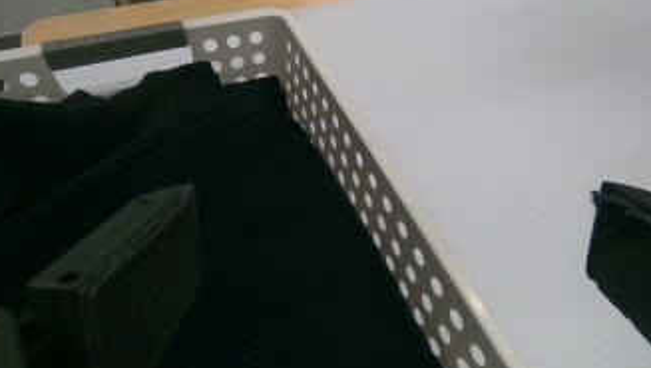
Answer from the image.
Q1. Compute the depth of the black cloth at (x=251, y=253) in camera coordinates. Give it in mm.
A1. 224 mm

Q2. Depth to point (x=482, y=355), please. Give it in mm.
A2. 159 mm

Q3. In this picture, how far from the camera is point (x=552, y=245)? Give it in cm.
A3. 27 cm

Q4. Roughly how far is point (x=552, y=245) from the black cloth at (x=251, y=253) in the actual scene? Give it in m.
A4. 0.19 m

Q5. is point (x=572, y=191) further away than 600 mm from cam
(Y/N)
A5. N

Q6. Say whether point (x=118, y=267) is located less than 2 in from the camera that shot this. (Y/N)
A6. N

